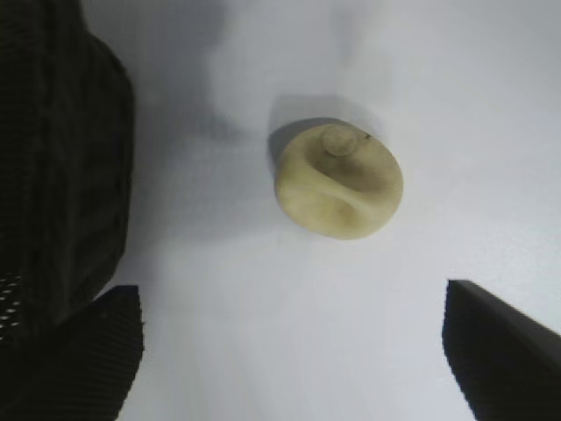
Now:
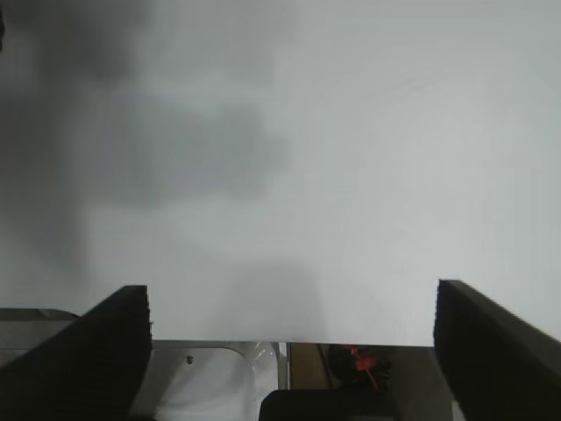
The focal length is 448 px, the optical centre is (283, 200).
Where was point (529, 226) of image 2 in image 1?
out of view
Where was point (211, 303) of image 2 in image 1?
out of view
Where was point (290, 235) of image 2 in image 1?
out of view
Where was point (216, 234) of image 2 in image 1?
out of view
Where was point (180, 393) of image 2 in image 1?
out of view
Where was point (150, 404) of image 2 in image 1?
out of view
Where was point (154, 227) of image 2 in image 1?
out of view
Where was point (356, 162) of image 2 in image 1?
out of view
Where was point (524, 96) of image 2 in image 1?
out of view
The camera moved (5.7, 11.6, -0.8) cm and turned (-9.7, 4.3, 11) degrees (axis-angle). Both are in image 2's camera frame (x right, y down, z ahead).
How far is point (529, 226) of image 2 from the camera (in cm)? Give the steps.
Match in image 1: out of view, so can't triangulate
Depth by eye ~ 30.0 cm
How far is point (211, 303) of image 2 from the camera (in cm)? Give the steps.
Match in image 1: out of view, so can't triangulate
Depth by eye ~ 31.6 cm
